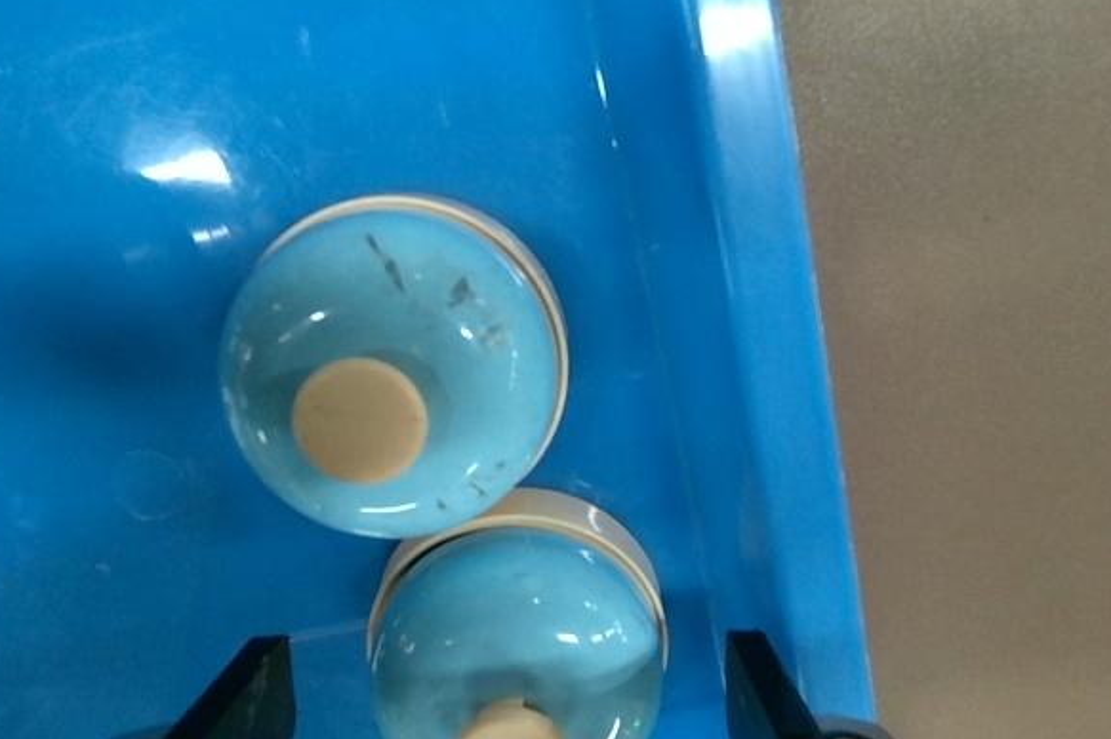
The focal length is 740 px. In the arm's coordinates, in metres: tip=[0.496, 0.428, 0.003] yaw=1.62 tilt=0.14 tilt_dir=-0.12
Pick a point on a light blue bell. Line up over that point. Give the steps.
Light blue bell: at (513, 642)
Spot straight below the gripper: (508, 646)
Offset right in the picture: about 0.004 m
Offset up in the picture: about 0.022 m
Picture right, in the arm's axes = (cos(yaw), sin(yaw)) = (cos(1.62), sin(1.62)) = (-0.049, 0.999)
Picture up, in the arm's axes = (-sin(yaw), cos(yaw)) = (-0.999, -0.049)
Move = offset right * picture right + offset up * picture up = 0.004 * (-0.049, 0.999) + 0.022 * (-0.999, -0.049) = (-0.022, 0.003) m
New position = tip + move = (0.496, 0.428) + (-0.022, 0.003) = (0.474, 0.431) m
Length of the move = sqrt((-0.022)^2 + 0.003^2) = 0.022 m
Lined up before moving (within 0.02 m)? 0.022 >= 0.02, so no
